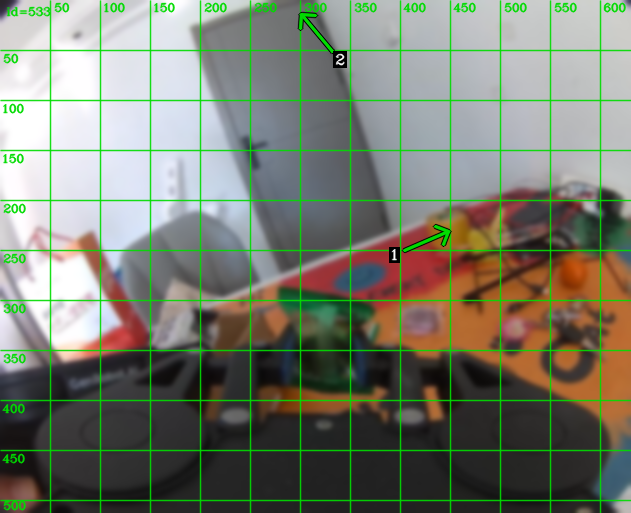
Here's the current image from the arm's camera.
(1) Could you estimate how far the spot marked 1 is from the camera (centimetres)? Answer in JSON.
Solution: {"result_cm": 46.5}
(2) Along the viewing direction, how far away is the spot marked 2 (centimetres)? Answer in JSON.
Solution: {"result_cm": 145.0}
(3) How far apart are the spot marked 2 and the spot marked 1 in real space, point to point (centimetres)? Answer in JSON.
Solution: {"result_cm": 190.1}
